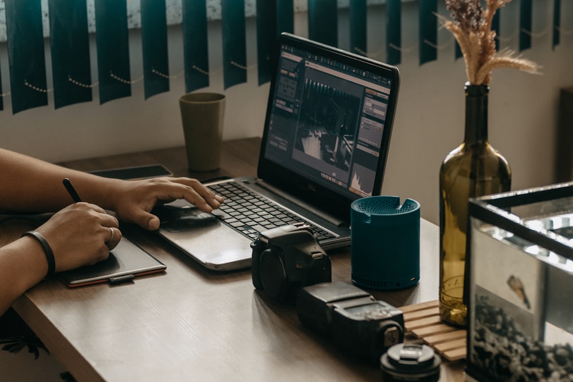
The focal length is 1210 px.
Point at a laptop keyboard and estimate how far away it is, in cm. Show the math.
Pixel: (255, 211)
Opposite edges: (208, 187), (333, 236)
Size in pixels = √((333 − 208)² + (236 − 187)²) = 134 px
Physical size ≈ 20.3 cm
Depth = focal length × physical size / size in pixels = 1210 × 20.3 / 134 = 183.3 cm
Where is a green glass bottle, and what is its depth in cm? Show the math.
Pixel: (455, 195)
Opposite edges: (446, 322), (484, 85)
Size in pixels = √((484 − 446)² + (322 − 85)²) = 240 px
Physical size ≈ 28.2 cm
Depth = focal length × physical size / size in pixels = 1210 × 28.2 / 240 = 142.2 cm
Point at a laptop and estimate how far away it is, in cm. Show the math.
Pixel: (299, 157)
Opposite edges: (203, 265), (382, 64)
Size in pixels = √((382 − 203)² + (265 − 64)²) = 269 px
Physical size ≈ 39.8 cm
Depth = focal length × physical size / size in pixels = 1210 × 39.8 / 269 = 179.0 cm
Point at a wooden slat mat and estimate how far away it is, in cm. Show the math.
Pixel: (434, 330)
Opposite edges: (402, 306), (465, 356)
Size in pixels = √((465 − 402)² + (356 − 306)²) = 80 px
Physical size ≈ 9.4 cm
Depth = focal length × physical size / size in pixels = 1210 × 9.4 / 80 = 142.2 cm
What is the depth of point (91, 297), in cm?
154.8
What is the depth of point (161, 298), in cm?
154.3
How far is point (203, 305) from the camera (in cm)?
151.7
